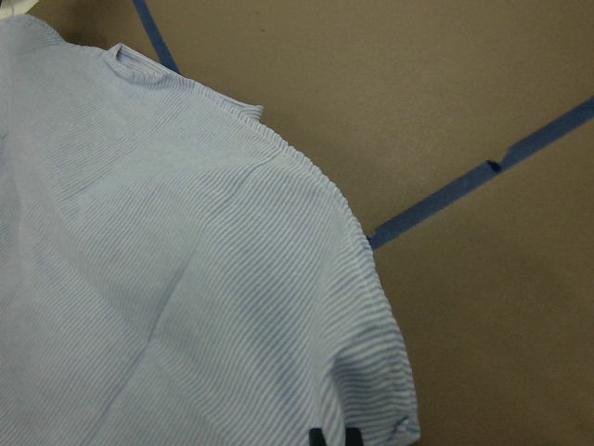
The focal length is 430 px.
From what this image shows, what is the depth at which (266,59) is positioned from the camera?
30.2cm

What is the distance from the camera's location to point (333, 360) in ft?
0.537

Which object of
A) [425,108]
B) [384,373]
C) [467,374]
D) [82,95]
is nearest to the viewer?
[384,373]

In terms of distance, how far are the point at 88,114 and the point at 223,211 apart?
6.45 inches

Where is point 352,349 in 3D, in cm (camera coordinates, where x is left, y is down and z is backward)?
(-2.0, 4.8, -16.1)

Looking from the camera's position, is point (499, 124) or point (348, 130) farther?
point (348, 130)

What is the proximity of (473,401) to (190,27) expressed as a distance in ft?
1.070

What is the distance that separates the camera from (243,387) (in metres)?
0.192

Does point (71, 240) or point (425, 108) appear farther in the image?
point (71, 240)

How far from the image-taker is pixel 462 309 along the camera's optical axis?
0.642 feet

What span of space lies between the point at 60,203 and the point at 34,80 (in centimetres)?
13.7

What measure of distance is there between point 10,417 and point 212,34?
28.8cm

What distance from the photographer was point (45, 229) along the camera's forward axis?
0.936ft

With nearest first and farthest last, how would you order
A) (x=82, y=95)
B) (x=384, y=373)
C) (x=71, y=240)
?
(x=384, y=373) → (x=71, y=240) → (x=82, y=95)

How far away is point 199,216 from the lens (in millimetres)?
231

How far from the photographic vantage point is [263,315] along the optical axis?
199 mm

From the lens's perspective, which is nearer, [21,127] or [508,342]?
[508,342]

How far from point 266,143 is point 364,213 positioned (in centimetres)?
6.9

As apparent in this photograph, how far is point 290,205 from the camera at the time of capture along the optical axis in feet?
0.706

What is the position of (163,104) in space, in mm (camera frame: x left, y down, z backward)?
(94, -82, -302)

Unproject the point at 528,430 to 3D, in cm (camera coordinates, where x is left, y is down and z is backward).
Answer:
(-9.2, 8.3, -17.0)

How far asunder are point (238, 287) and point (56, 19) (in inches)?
14.41

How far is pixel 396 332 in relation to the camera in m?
0.164
